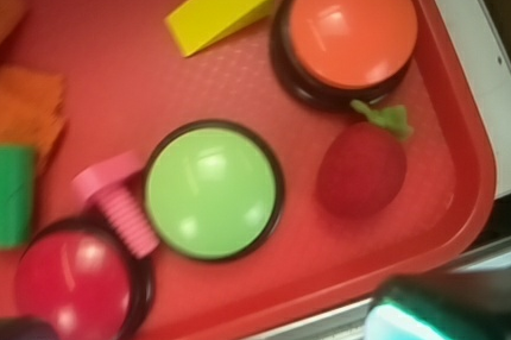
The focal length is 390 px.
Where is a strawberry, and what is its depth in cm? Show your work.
Position in the image: (361, 170)
Edges: (356, 218), (369, 107)
Apparent size = sqrt((369 - 356)^2 + (218 - 107)^2) = 112 px
True size ≈ 6.2 cm
Depth = focal length * true size / apparent size = 390 * 6.2 / 112 = 21.6 cm
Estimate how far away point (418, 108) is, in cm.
24.0
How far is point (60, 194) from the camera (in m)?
0.256
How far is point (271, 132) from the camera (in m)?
0.246
